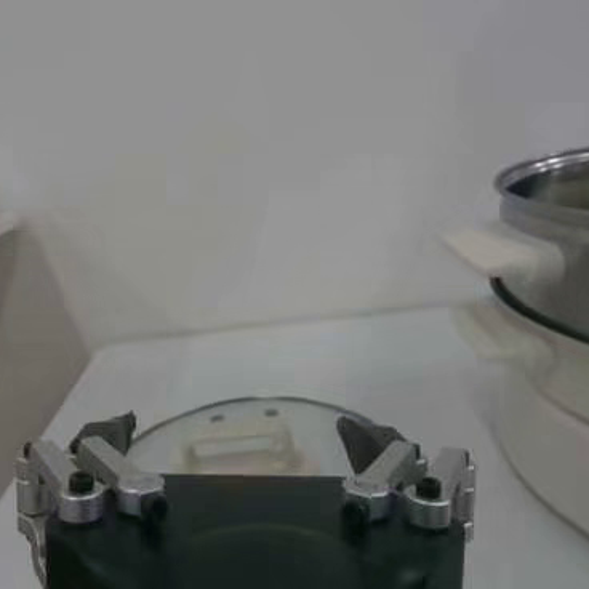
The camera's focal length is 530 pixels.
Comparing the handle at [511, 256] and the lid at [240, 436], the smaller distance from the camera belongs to the handle.
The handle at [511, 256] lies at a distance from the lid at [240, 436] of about 231 mm.
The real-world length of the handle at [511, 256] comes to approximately 79 mm.
